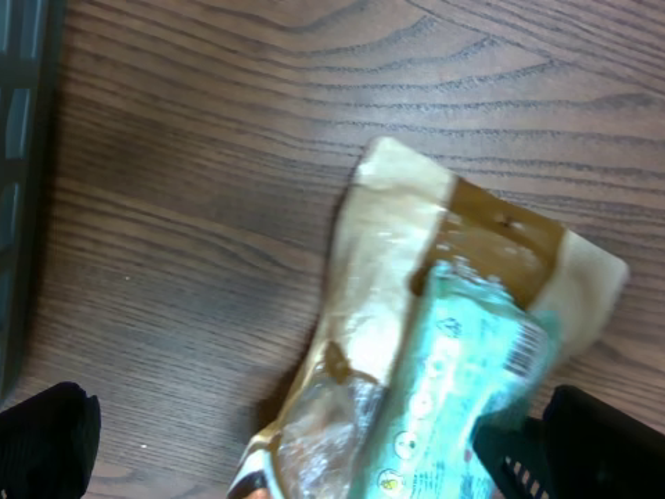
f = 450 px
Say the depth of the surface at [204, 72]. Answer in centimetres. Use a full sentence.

Measured from the camera, the surface at [204, 72] is 20.6 cm away.

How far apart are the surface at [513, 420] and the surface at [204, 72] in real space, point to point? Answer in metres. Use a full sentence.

A straight line from the surface at [513, 420] to the surface at [204, 72] would be 0.219 m long.

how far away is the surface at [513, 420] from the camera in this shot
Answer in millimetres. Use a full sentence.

In camera coordinates, the surface at [513, 420] has a depth of 217 mm.

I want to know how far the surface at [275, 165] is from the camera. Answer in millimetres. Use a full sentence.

The estimated depth of the surface at [275, 165] from the camera is 221 mm.

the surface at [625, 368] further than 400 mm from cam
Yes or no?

No

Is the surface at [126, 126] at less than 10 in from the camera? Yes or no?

Yes

